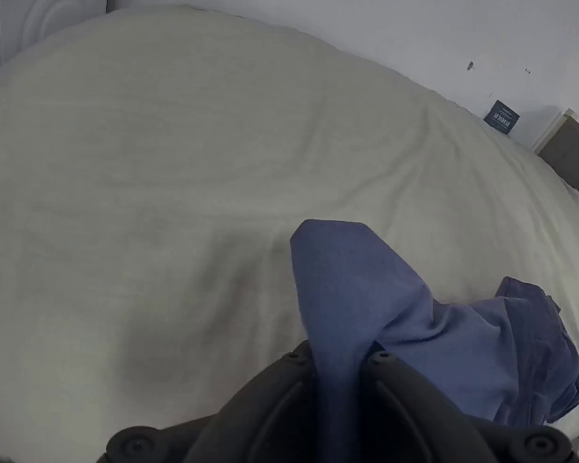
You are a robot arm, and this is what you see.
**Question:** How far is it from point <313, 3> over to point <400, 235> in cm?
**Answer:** 99.8

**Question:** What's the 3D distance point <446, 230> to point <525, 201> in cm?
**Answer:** 37.6

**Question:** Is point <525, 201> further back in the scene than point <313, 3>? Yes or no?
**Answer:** No

